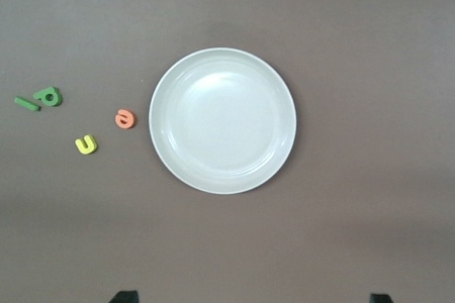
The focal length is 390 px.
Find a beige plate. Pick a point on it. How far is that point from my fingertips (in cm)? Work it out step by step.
Where the fingertips would meet: pixel (257, 302), depth ~ 16.4 cm
Beige plate: pixel (222, 120), depth ~ 55.1 cm
Forward = object depth - fingertip depth = 55.1 - 16.4 = 38.7 cm
Right of the fingertips ~ -7.5 cm
Down from the fingertips ~ -11.5 cm
Total distance = sqrt(forward**2 + right**2 + down**2) = sqrt(38.7**2 + (-7.5)**2 + (-11.5)**2) = 41.1 cm
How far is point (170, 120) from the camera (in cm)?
54.6
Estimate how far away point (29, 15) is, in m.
0.525
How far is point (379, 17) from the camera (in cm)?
52.4
